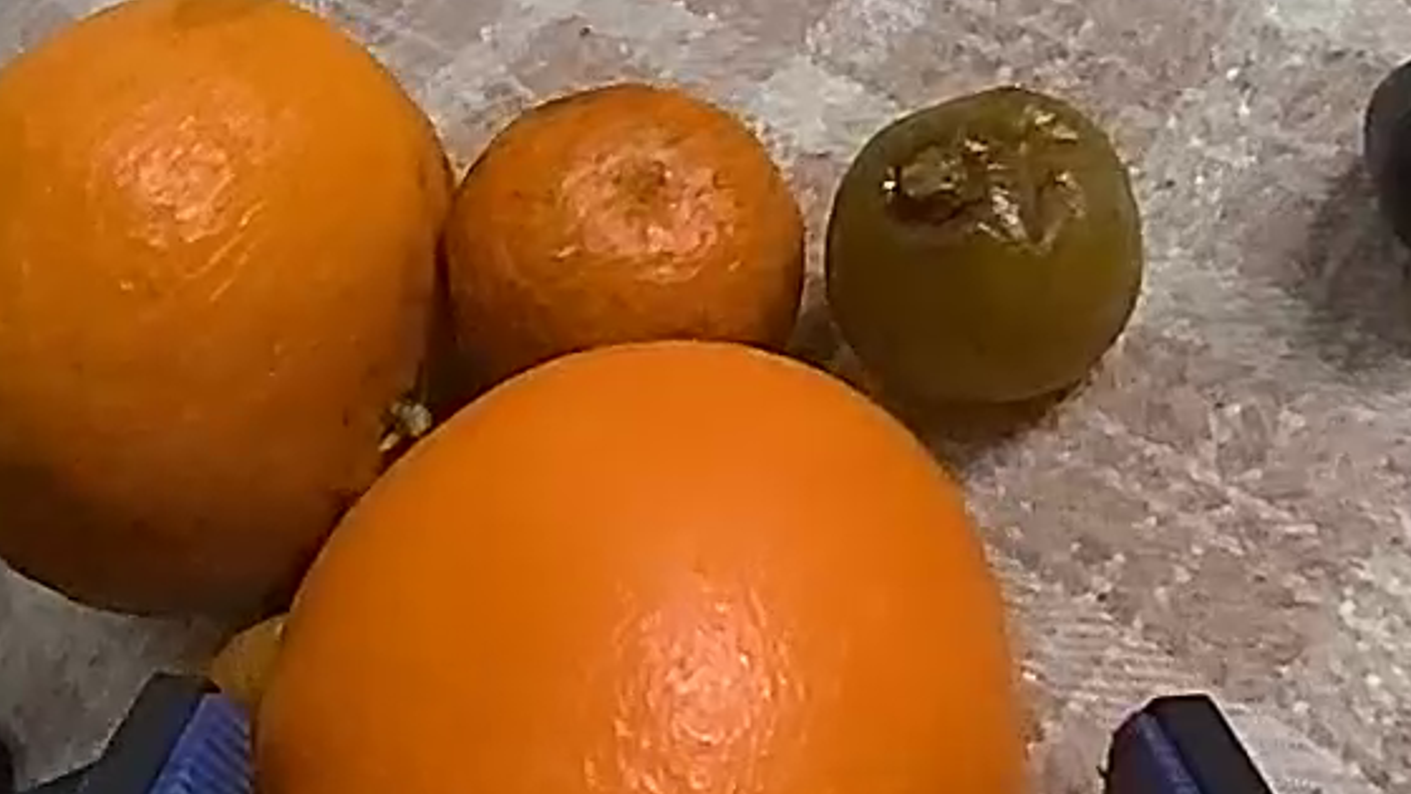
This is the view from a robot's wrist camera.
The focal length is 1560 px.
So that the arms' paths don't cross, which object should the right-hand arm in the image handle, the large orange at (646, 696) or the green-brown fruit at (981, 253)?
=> The green-brown fruit.
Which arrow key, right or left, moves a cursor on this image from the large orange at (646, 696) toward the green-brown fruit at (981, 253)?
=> Right.
